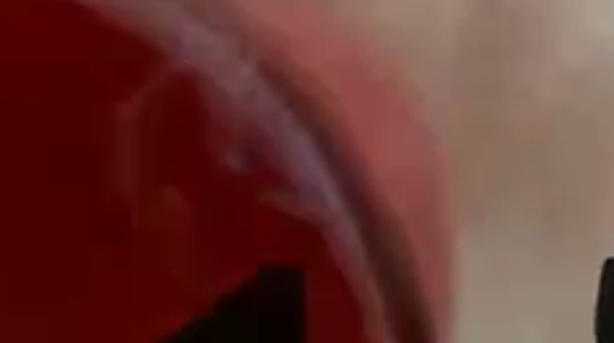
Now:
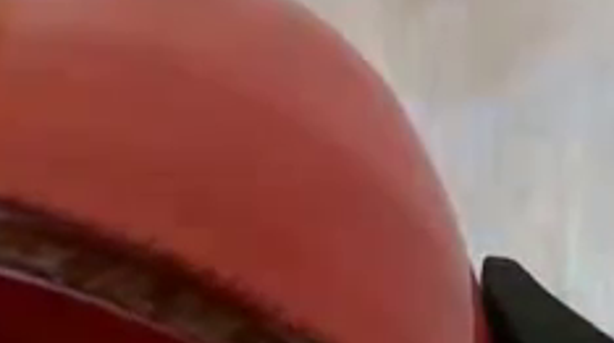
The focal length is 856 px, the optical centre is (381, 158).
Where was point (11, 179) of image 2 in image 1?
moved
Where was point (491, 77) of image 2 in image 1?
out of view
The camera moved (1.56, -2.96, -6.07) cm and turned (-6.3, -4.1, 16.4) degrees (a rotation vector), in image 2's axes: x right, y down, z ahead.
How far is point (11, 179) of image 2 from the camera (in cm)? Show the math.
Match in image 1: it moved, so can't triangulate
Estimated depth: about 5.7 cm
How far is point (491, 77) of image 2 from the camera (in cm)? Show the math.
Match in image 1: out of view, so can't triangulate
Estimated depth: about 19.9 cm
